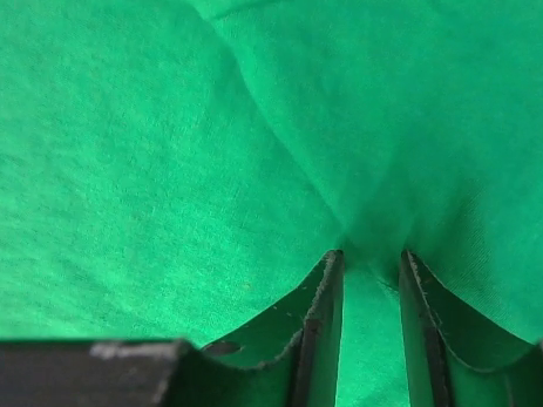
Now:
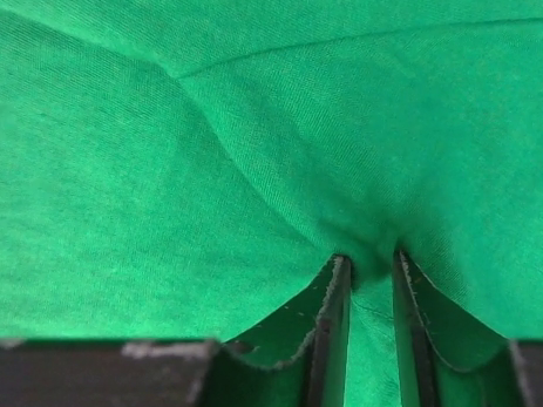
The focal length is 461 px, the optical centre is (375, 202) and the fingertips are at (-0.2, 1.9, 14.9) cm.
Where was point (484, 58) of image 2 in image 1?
[530, 5]
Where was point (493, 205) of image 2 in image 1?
[536, 172]
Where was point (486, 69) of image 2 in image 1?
[531, 19]
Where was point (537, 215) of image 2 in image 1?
out of view
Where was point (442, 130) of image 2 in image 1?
[480, 88]
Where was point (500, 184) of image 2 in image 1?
out of view
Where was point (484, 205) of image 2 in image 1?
[527, 172]
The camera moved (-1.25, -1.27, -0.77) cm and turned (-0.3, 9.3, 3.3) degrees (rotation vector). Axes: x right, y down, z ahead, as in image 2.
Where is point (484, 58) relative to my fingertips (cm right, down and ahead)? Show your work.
Same point in image 1: (530, 5)
Lens distortion: small
Corrected for the turn = (530, 5) rotated by (0.3, -9.3, -3.3) degrees = (440, 3)
Shift in y = 3 − 58 = -55 px
Pixels from centre = 3 − 202 = -199 px
Depth = (focal length × move down − pixels from centre × move ahead) / shift = (461 × (-1.27) − (-199) × (-0.77)) / (-55) = (-585.47 − 153.23) / (-55) = -738.7 / (-55) = 13.4 cm
Right of the camera = (x − centre x) × depth / focal length = (484 − 375) × 13.4 / 461 = 3.2 cm
Down from the camera = (y − centre y) × depth / focal length = (58 − 202) × 13.4 / 461 = -4.2 cm
From the fingertips = (right, down, depth) − fingertips = (3.2, -4.2, 13.4) − (-0.2, 1.9, 14.9) = (3.4, -6.1, -1.5) cm
Between the fingers? no
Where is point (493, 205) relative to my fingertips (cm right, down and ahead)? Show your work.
Same point in image 1: (536, 172)
Lens distortion: small
Corrected for the turn = (536, 172) rotated by (0.3, -9.3, -3.3) degrees = (454, 164)
Shift in y = 164 − 205 = -41 px
Pixels from centre = 164 − 202 = -38 px
Depth = (focal length × move down − pixels from centre × move ahead) / shift = (461 × (-1.27) − (-38) × (-0.77)) / (-41) = (-585.47 − 29.26) / (-41) = -614.73 / (-41) = 15.0 cm
Right of the camera = (x − centre x) × depth / focal length = (493 − 375) × 15.0 / 461 = 3.8 cm
Down from the camera = (y − centre y) × depth / focal length = (205 − 202) × 15.0 / 461 = 0.1 cm
From the fingertips = (right, down, depth) − fingertips = (3.8, 0.1, 15.0) − (-0.2, 1.9, 14.9) = (4.0, -1.8, 0.1) cm
Between the fingers? maybe
